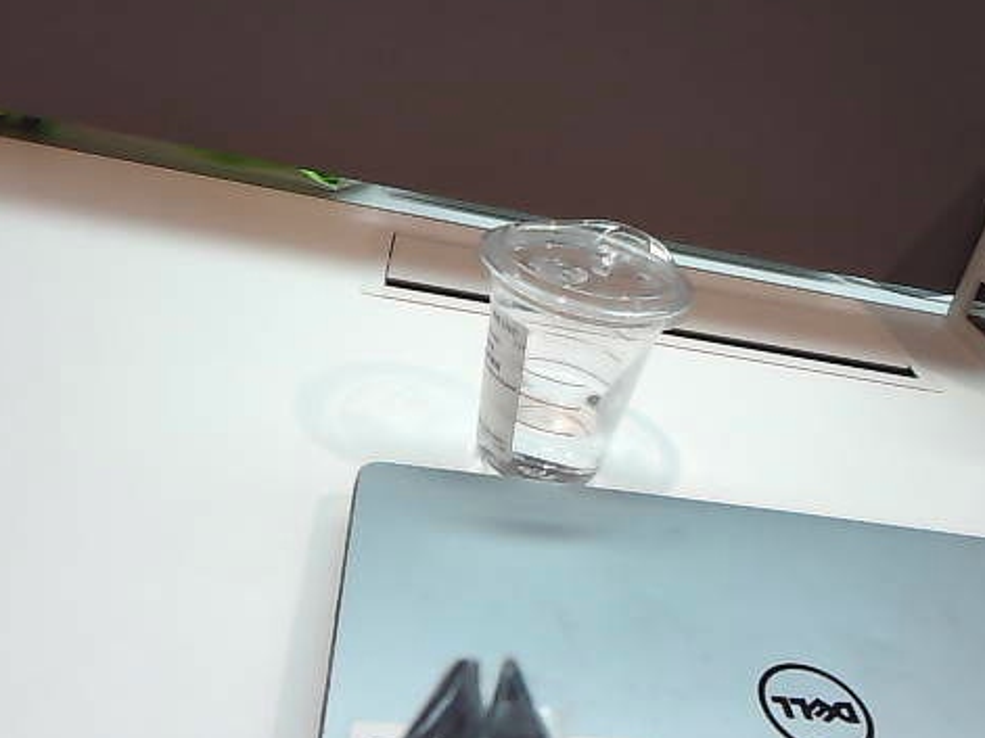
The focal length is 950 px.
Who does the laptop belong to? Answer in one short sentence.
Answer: I can't tell who owns it from the photo.
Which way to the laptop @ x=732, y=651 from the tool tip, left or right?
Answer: right
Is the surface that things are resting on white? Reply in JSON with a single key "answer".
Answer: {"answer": "yes"}
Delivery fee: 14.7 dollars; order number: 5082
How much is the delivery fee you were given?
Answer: 14.7 dollars
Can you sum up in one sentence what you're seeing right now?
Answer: I see a clear plastic cup with a lid standing on a white surface next to a closed grey Dell laptop, with the dark tips of my gripper at the bottom edge.
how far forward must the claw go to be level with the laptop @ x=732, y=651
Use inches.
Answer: 6.9
